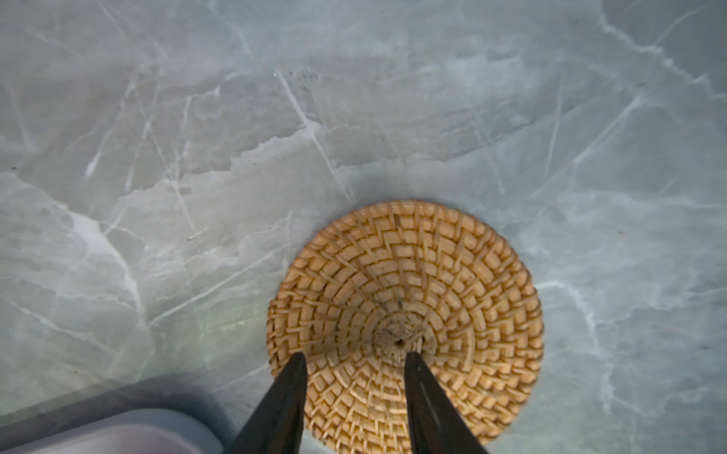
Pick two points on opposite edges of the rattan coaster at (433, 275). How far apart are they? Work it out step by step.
True size ~ 10.8 cm
Edges: (267, 345), (541, 308)
Size in the image = sqrt((541 - 267)**2 + (345 - 308)**2) = 276 px
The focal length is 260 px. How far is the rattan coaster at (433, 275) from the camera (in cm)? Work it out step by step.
Depth = focal length * true size / size in the image = 260 * 10.8 / 276 = 10.2 cm
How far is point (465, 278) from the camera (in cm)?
9.9
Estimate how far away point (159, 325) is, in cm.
11.1
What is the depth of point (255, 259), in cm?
10.5
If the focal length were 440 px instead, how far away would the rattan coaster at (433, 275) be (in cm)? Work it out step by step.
Depth = focal length * true size / size in the image = 440 * 10.8 / 276 = 17.2 cm
